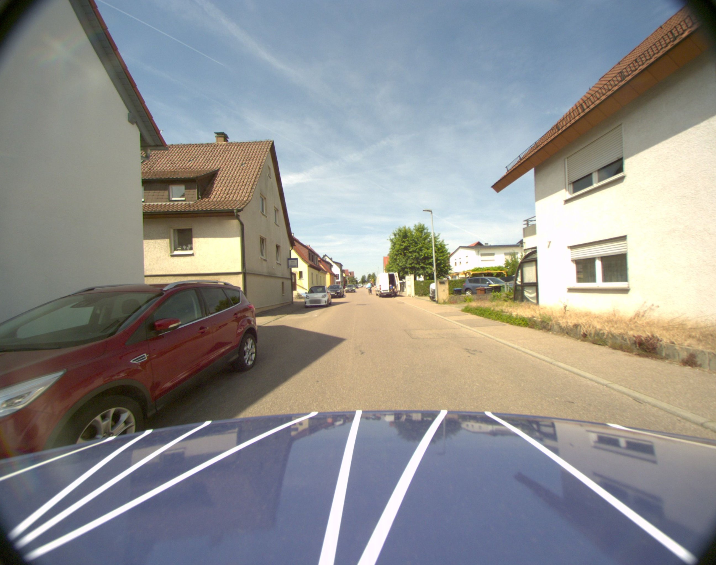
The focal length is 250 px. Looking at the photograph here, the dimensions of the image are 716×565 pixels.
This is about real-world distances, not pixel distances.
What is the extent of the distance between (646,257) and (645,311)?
1.21 meters

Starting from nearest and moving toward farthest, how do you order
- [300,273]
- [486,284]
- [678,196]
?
1. [678,196]
2. [486,284]
3. [300,273]

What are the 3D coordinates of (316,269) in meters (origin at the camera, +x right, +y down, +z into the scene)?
(-5.65, -2.14, 33.39)

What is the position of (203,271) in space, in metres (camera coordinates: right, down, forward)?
(-7.45, -0.66, 12.02)

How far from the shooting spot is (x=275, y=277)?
55.8 ft

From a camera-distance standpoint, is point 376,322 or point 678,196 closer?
point 678,196

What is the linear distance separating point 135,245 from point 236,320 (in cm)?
444

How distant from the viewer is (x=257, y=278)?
544 inches

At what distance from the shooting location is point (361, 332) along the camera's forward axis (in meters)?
8.45

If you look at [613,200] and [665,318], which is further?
[613,200]

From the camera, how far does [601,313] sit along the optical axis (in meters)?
6.65

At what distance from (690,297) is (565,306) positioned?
3.03 m

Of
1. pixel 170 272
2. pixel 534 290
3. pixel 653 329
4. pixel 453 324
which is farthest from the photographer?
pixel 170 272

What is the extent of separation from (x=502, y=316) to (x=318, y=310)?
10905mm

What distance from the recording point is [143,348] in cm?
254

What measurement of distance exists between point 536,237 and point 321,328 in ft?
29.1

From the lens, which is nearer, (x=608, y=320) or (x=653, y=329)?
(x=653, y=329)

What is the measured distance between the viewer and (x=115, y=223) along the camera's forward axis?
599 centimetres

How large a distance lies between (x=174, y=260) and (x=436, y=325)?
1234cm

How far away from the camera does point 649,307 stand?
552 centimetres

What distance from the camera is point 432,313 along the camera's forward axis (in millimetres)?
12806

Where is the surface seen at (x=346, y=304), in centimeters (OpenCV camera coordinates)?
(-99, 154, 1976)

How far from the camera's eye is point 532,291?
33.6 feet
